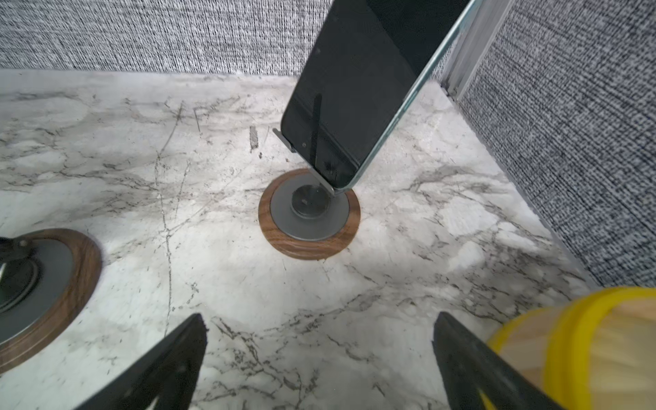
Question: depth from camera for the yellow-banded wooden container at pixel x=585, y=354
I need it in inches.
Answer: About 4.0 in

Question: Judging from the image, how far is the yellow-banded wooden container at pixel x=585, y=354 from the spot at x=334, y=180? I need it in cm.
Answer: About 13.7 cm

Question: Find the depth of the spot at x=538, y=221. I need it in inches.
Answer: About 8.8 in

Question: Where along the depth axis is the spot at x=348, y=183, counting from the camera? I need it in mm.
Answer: About 137 mm

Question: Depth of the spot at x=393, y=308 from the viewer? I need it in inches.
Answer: About 6.6 in

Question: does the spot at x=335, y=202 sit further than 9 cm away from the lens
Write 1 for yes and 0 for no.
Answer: 1

